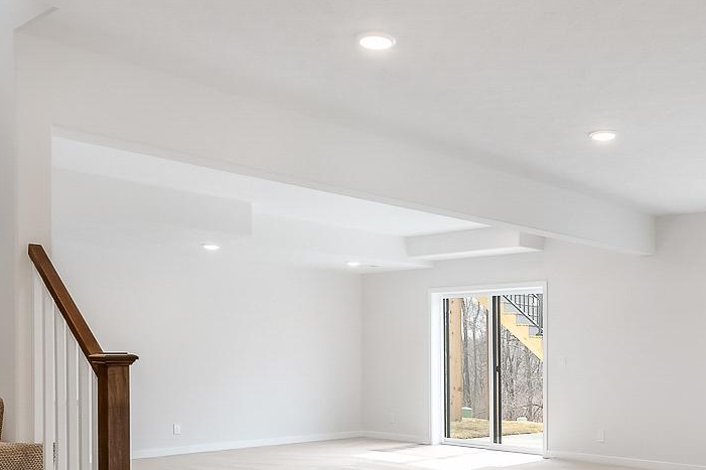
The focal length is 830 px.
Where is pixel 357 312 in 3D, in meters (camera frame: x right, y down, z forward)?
(0.09, 1.05, 11.09)

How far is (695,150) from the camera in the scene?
5.09 m

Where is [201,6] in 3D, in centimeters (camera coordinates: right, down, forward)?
(-55, -86, 343)

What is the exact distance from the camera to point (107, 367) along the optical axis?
10.6ft

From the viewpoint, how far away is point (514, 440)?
977cm

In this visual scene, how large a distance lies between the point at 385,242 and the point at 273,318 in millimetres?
1826

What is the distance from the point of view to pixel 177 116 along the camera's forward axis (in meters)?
4.30

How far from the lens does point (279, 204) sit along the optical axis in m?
7.54

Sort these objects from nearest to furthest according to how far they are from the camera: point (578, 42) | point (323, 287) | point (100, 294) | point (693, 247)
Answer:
point (578, 42) → point (693, 247) → point (100, 294) → point (323, 287)

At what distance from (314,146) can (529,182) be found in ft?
6.62

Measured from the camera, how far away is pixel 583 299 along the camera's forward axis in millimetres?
8252

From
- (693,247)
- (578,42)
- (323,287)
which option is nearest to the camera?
(578,42)

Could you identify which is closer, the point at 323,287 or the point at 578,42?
the point at 578,42

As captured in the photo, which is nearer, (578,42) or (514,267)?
(578,42)

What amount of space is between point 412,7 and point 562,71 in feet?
3.09

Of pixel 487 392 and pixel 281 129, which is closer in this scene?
pixel 281 129

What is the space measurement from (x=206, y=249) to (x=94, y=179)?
2.45m

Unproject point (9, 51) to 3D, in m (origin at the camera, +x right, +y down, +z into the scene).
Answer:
(-1.42, -0.75, 3.89)

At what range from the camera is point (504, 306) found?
9855 millimetres

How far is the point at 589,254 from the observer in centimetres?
823

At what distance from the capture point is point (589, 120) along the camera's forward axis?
4.59m

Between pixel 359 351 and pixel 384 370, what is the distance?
1.76 ft

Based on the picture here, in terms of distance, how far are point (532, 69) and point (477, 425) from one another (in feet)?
22.4
